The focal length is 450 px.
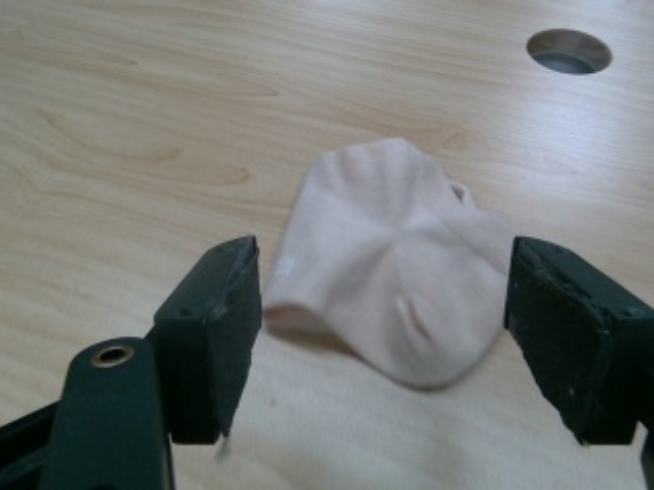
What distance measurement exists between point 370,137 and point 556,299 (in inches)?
6.48

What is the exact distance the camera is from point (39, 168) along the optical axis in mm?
231

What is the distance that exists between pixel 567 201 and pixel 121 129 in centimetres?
22.9

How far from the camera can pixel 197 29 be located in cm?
30.0

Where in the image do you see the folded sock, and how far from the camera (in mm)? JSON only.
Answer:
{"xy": [391, 262], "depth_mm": 161}

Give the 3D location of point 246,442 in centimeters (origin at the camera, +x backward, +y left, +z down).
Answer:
(-14.7, 2.6, 6.5)

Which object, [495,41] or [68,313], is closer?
[68,313]

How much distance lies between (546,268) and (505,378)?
0.083 meters

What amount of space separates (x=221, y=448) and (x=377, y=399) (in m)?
0.054

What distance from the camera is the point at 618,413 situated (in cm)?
6.9

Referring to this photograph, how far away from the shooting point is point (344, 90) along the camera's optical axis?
252mm

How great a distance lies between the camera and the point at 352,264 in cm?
16.1

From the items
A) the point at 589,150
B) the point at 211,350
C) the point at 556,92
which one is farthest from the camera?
the point at 556,92

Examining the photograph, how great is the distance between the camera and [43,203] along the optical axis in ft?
0.709

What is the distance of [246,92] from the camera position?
25.5 centimetres

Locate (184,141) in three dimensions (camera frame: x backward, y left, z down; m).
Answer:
(-0.235, 0.074, -0.054)

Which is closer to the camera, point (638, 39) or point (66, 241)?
point (66, 241)

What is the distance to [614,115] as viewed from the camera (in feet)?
0.741
